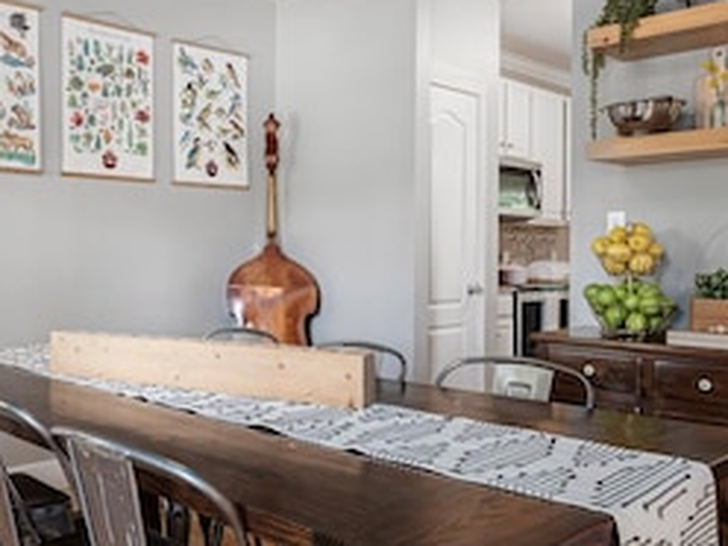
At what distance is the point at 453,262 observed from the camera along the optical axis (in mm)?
4414

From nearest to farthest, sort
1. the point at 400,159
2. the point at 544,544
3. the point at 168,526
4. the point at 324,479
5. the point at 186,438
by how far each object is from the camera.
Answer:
the point at 544,544 < the point at 324,479 < the point at 186,438 < the point at 168,526 < the point at 400,159

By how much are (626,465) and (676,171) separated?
197cm

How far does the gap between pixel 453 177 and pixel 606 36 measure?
1521 millimetres

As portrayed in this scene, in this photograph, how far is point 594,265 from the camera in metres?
3.32

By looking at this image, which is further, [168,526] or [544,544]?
[168,526]

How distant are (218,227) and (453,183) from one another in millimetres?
1350

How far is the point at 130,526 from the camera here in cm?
115

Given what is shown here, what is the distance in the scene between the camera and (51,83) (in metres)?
3.41

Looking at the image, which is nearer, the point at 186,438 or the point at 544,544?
the point at 544,544

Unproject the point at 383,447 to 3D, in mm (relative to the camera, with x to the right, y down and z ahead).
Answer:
(24, 339, 1525)

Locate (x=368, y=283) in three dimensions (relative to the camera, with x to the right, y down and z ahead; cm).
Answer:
(-1, 5, 416)

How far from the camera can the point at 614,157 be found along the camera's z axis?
3.08 m

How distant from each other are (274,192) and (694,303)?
2.33 metres

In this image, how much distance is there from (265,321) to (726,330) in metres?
2.19

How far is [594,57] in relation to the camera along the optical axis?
127 inches

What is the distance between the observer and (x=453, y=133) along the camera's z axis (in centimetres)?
445

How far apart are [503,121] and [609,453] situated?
4.25 meters

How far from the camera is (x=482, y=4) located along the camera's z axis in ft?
15.1

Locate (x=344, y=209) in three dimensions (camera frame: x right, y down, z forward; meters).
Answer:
(-0.14, -0.35, 4.26)

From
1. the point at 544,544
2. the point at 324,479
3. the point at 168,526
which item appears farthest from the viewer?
the point at 168,526

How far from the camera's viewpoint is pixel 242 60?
4.33 metres
